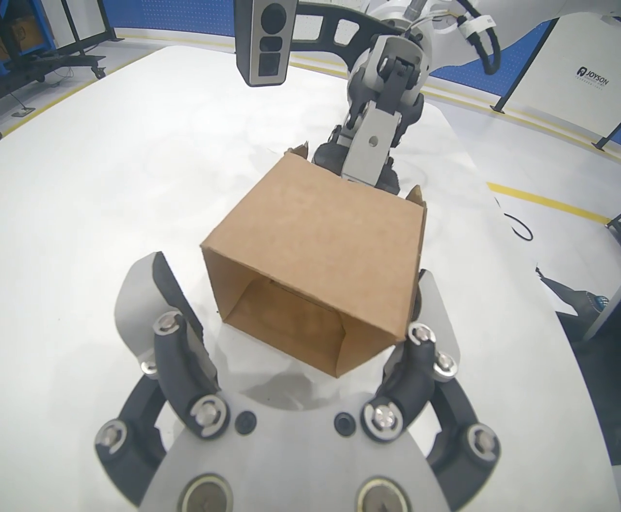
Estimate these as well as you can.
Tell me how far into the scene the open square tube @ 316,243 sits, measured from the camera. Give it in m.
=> 0.094 m
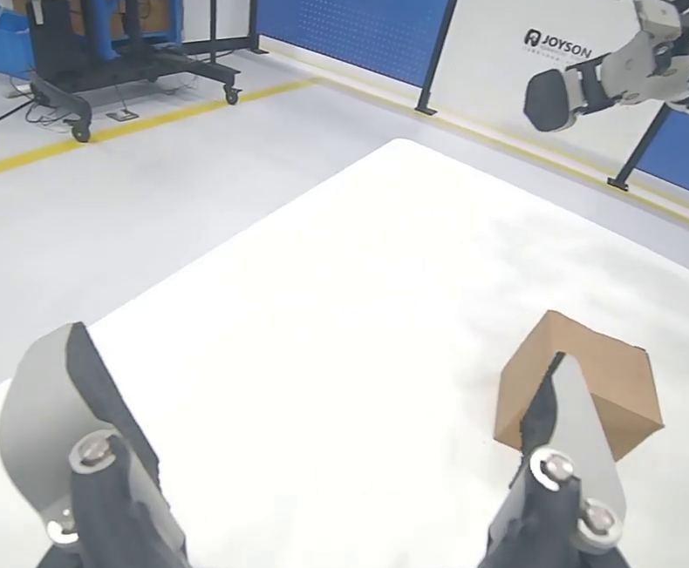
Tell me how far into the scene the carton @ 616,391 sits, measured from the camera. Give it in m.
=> 0.275 m
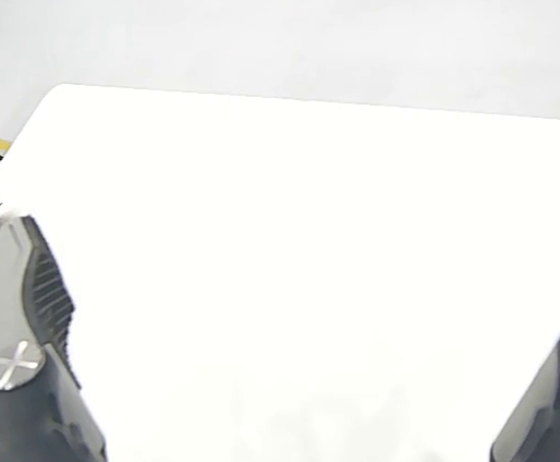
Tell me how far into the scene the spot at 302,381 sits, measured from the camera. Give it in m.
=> 0.345 m
